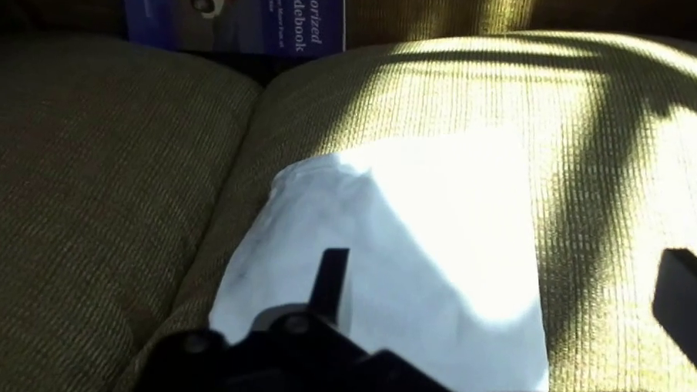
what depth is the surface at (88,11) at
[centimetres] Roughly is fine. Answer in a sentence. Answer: The surface at (88,11) has a depth from the camera of 63 centimetres.
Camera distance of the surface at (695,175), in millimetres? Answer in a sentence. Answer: The surface at (695,175) lies at roughly 343 millimetres from the camera.
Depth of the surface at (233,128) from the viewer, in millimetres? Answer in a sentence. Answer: In camera coordinates, the surface at (233,128) has a depth of 537 millimetres.
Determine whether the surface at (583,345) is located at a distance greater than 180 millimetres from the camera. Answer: yes
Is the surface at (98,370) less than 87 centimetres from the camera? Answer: yes
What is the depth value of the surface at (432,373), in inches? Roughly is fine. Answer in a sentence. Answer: The surface at (432,373) sits 11 inches from the camera.
